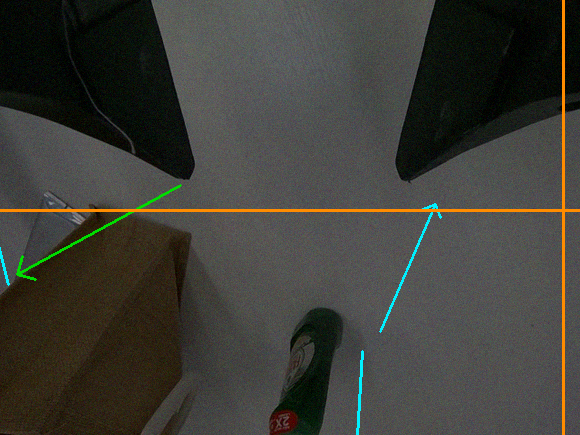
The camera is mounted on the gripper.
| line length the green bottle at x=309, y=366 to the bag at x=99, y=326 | 0.221 meters |
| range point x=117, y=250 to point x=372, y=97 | 0.347 meters |
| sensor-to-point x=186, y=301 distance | 0.527 meters |
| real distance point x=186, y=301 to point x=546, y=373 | 0.482 meters |
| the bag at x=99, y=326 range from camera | 0.350 meters |
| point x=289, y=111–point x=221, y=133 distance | 0.085 meters |
